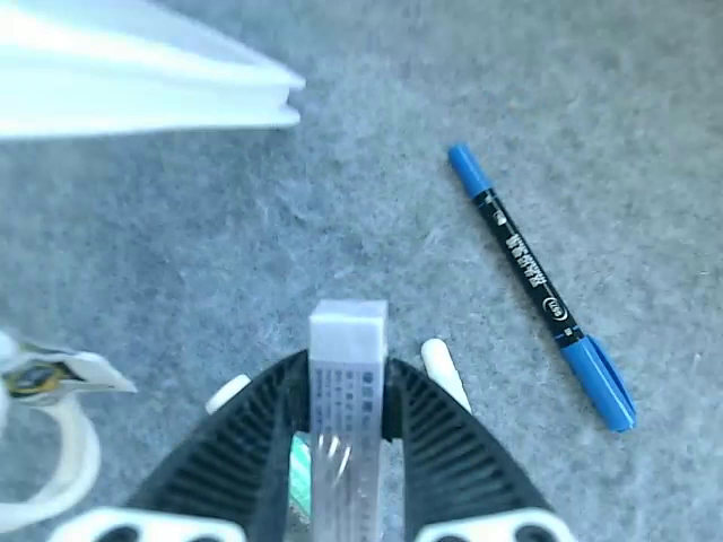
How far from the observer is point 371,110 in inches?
9.41

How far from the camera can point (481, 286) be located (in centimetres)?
22.4

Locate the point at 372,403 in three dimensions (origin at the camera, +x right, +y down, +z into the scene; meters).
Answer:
(-0.001, 0.030, 0.114)

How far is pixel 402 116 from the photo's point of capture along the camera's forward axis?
239 mm

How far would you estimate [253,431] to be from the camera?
9.7cm

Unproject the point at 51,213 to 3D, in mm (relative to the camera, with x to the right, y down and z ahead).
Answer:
(-139, -25, 219)

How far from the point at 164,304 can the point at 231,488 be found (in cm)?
14.8

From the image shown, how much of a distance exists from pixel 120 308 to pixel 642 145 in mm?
249

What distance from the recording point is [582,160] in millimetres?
241

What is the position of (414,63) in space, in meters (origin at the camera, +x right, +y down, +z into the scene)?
(0.019, -0.100, 0.246)

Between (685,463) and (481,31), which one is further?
(481,31)

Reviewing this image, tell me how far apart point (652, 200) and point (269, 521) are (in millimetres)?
227

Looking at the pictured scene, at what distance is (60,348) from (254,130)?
12.3 cm

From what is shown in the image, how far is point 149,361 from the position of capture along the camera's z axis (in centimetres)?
20.8

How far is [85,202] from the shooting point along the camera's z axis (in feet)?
0.72

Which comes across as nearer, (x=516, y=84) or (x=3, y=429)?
(x=3, y=429)

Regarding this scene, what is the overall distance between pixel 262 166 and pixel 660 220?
0.18 m

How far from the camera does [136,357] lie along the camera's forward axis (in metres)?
0.21

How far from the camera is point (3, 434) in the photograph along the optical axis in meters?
0.20

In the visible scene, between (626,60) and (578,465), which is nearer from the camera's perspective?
(578,465)

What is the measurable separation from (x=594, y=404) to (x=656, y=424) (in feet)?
0.10
